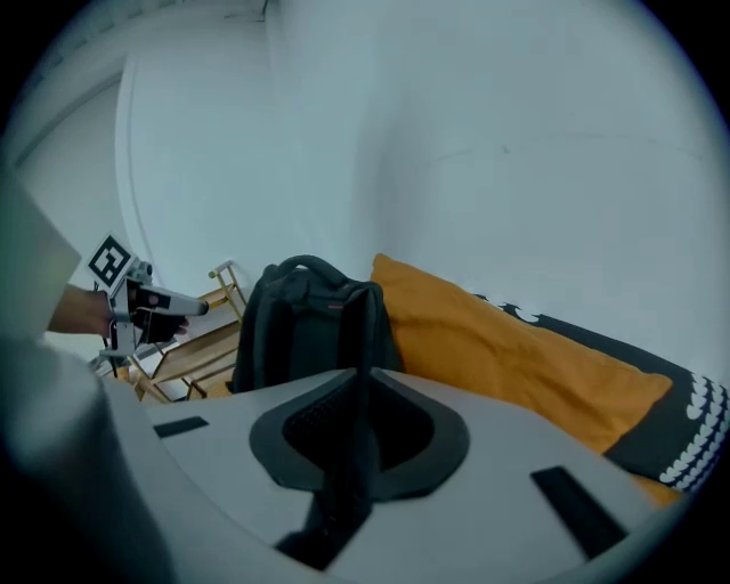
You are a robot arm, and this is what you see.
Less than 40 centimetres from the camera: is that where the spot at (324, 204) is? Nope
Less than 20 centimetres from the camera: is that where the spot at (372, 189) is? Nope
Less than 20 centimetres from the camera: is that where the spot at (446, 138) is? Nope
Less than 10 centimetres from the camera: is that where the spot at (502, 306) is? Nope
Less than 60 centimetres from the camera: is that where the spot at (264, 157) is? Nope
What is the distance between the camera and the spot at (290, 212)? I'd estimate 879 millimetres.
